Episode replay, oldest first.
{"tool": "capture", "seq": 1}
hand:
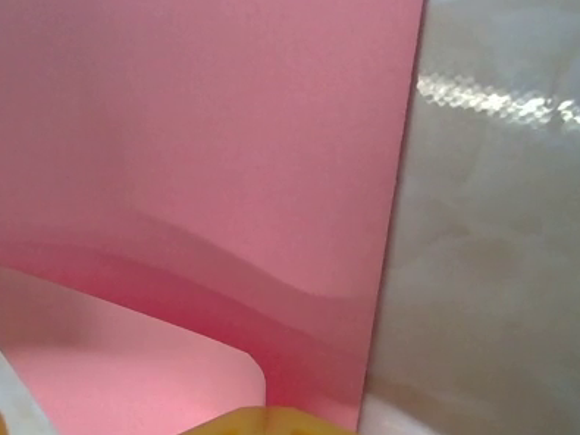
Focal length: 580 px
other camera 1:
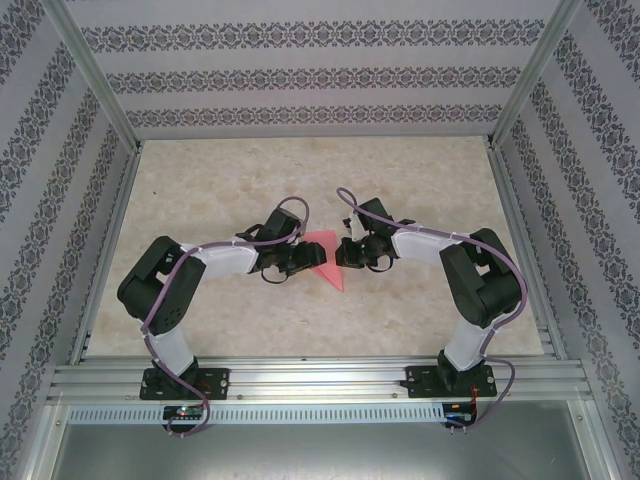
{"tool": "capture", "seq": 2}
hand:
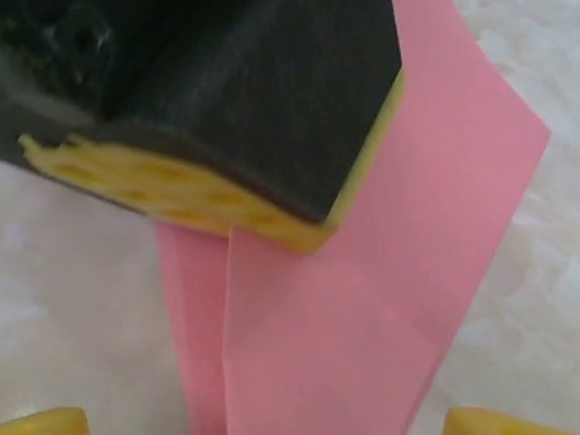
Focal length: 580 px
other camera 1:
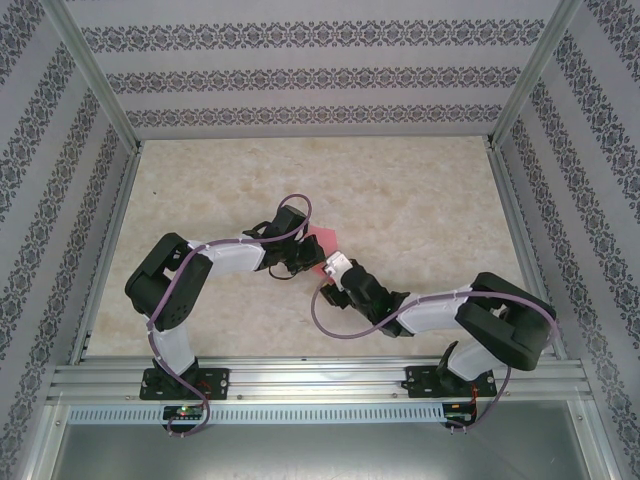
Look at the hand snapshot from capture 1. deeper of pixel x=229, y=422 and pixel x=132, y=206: Pixel x=132, y=206
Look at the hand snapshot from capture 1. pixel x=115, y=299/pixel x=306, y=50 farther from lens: Pixel x=115, y=299
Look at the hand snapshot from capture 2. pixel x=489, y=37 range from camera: 22.5 cm
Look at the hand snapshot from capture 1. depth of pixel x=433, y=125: 8.9 cm
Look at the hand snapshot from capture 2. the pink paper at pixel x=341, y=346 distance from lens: 14.9 cm
